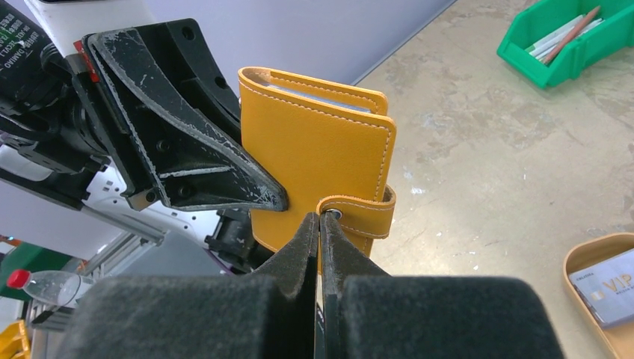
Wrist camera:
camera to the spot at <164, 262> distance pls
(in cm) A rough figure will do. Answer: 78 cm or so.
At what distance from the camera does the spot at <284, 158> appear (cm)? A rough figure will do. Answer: 15 cm, roughly.
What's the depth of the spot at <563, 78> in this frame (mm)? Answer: Its depth is about 510 mm.
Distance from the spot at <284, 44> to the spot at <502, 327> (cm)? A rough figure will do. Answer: 74 cm or so.
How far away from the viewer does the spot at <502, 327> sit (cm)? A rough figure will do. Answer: It's 3 cm away.
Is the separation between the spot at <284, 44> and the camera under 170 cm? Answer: yep
